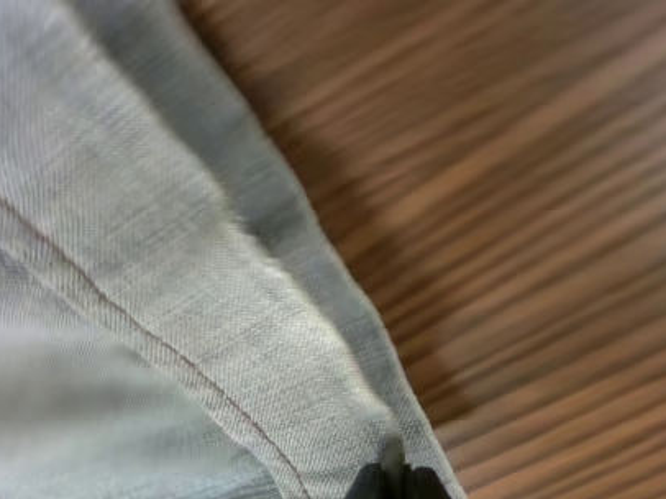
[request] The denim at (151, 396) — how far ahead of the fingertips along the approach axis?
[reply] 2.4 cm
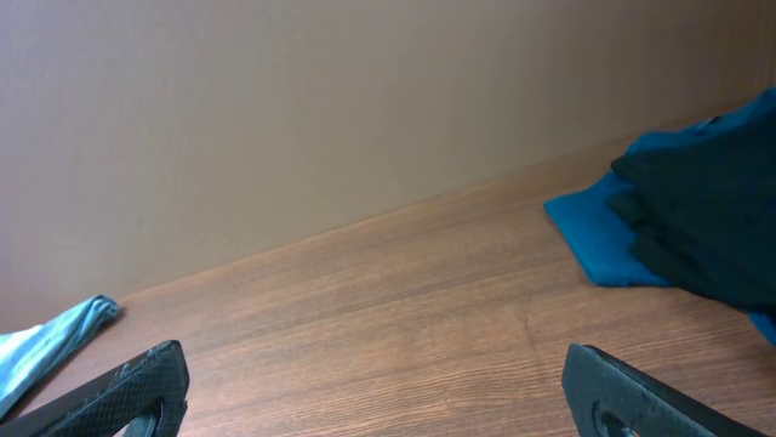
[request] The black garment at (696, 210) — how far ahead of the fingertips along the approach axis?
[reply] 21.5 cm
